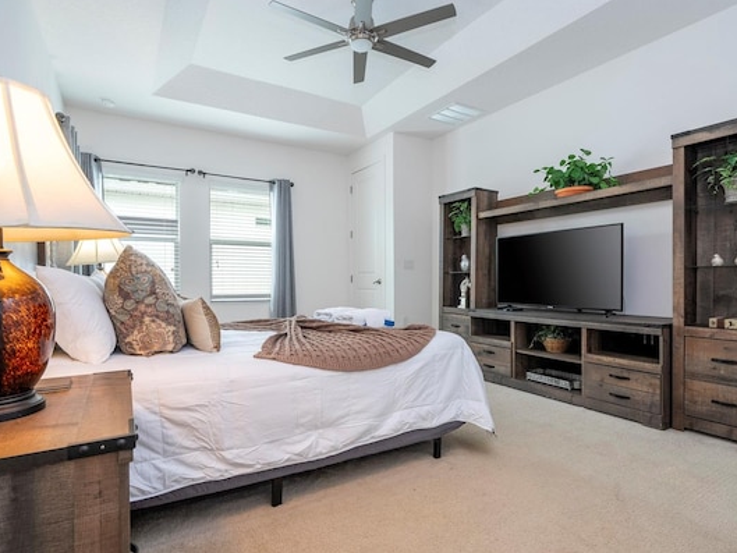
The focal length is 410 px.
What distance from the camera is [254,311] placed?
5288 millimetres

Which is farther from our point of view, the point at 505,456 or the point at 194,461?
the point at 505,456

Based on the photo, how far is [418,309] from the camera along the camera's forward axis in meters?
5.20

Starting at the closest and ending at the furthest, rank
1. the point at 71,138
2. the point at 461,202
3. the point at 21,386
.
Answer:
the point at 21,386
the point at 71,138
the point at 461,202

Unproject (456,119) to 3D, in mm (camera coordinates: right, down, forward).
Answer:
(976, -1762, 4718)

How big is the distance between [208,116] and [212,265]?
5.65ft

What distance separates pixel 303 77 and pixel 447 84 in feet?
4.86

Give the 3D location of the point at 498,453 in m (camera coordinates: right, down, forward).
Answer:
(0.71, 0.98, 2.30)

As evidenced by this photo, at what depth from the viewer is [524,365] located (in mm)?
3790

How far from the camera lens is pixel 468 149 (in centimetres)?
493

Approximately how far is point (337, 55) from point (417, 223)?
2125mm

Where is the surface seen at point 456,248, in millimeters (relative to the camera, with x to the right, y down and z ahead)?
(1007, -319, 4837)

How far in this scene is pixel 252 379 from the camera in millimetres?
1631

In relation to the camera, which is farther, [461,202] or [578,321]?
[461,202]

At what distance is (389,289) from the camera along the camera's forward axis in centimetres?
507

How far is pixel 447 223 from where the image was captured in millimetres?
4735

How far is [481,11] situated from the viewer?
350 cm

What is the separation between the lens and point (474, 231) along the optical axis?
432cm

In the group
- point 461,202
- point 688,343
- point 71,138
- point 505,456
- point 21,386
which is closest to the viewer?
point 21,386

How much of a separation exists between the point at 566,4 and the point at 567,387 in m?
2.83

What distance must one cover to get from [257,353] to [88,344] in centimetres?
66

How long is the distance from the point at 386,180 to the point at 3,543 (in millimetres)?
4886

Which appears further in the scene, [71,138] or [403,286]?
[403,286]
